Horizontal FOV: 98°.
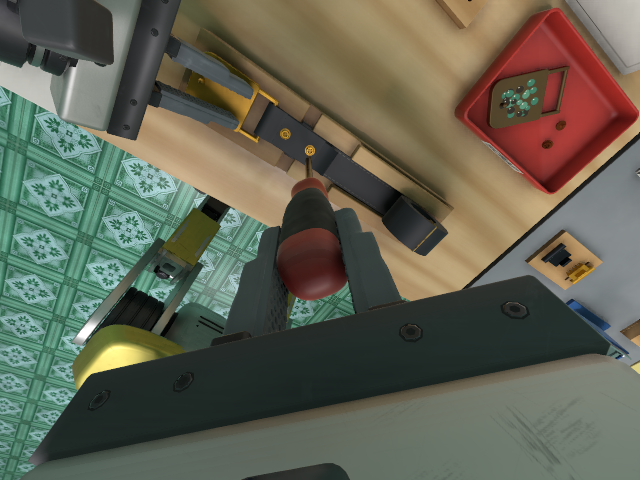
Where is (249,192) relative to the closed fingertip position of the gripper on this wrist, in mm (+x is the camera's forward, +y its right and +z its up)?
(227, -91, 61)

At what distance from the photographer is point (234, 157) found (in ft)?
1.164

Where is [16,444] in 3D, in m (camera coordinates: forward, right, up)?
(2.139, -2.316, -1.561)

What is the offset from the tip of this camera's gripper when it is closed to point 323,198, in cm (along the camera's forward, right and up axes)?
(0.5, 0.7, 2.0)

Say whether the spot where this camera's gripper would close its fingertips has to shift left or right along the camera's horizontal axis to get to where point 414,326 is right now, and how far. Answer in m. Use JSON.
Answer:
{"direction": "right", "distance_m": 0.024}

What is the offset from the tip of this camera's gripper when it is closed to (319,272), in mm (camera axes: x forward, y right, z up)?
(-37, 4, -17)

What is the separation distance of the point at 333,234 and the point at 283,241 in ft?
0.074

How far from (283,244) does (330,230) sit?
2.2 centimetres

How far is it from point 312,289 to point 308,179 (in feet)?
0.308

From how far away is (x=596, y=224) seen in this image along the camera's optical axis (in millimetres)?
433

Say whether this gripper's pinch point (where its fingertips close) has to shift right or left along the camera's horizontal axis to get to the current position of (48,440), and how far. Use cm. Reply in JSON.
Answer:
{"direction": "left", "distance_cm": 5.2}

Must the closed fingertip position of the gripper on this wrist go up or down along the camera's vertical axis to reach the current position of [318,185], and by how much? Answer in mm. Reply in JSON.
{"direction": "up", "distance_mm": 33}

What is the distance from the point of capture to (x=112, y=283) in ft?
4.664

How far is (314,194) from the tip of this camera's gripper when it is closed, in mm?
23

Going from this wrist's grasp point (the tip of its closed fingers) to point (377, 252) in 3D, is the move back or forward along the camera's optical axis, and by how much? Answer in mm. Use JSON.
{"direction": "back", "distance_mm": 47}

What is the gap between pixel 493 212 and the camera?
0.413 meters

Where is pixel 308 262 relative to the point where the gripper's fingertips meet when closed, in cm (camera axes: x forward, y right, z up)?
(-3.8, 0.0, -1.3)

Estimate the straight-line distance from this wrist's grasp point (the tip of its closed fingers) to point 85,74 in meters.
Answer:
0.183

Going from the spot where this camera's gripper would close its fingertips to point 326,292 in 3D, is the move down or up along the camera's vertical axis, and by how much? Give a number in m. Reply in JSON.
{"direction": "down", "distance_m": 0.027}

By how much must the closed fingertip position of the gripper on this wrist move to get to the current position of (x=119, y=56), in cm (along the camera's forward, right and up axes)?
(3.3, -12.8, 11.8)
